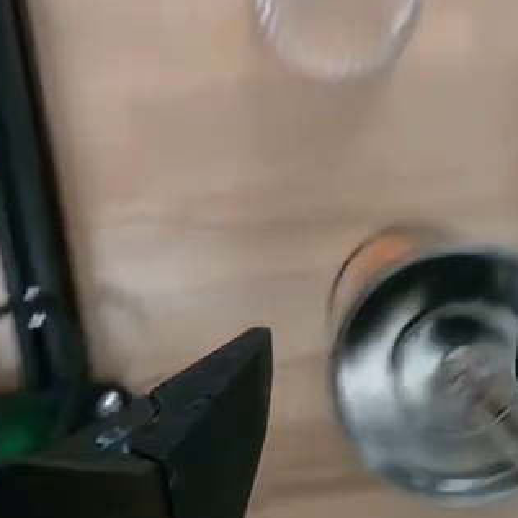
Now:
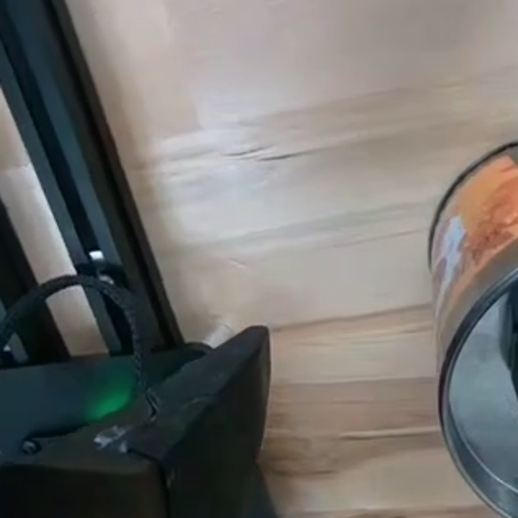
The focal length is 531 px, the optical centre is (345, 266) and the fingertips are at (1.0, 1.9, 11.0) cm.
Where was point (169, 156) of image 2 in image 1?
[110, 220]
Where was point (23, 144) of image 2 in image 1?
out of view
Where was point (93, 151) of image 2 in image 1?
[47, 208]
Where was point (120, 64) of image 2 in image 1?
[81, 147]
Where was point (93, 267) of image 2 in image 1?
[29, 303]
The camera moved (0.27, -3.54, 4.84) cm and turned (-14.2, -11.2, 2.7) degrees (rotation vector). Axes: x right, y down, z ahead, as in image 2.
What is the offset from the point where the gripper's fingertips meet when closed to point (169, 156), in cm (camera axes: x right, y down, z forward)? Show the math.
Match in image 1: (110, 220)
Lens distortion: small
Corrected for the turn = (110, 220) rotated by (14.2, 11.2, -2.7) degrees = (213, 98)
Disparity in y = 98 − 156 = -58 px
Pixels from centre = 98 − 266 = -168 px
Depth = (focal length × move down − pixels from centre × move ahead) ÷ disparity = (531 × (-3.54) − (-168) × 4.84) ÷ (-58) = (-1879.74 − (-813.12)) ÷ (-58) = -1066.62 ÷ (-58) = 18.4 cm
Right of the camera = (x − centre x) × depth ÷ focal length = (169 − 345) × 18.4 ÷ 531 = -6.1 cm
Down from the camera = (y − centre y) × depth ÷ focal length = (156 − 266) × 18.4 ÷ 531 = -3.8 cm
Offset = (right, down, depth) − fingertips = (-6.1, -3.8, 18.4) − (1.0, 1.9, 11.0) = (-7.1, -5.7, 7.4) cm
Would closing now pinch that exact spot? no
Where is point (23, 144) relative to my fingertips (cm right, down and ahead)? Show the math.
Match in image 1: out of view, so can't triangulate
Depth by eye ≈ 17.5 cm
Right of the camera = (x − centre x) × depth ÷ focal length = (23 − 345) × 17.5 ÷ 531 = -10.6 cm
Down from the camera = (y − centre y) × depth ÷ focal length = (144 − 266) × 17.5 ÷ 531 = -4.0 cm
Offset = (right, down, depth) − fingertips = (-10.6, -4.0, 17.5) − (1.0, 1.9, 11.0) = (-11.6, -5.9, 6.5) cm
Would closing now pinch that exact spot? no
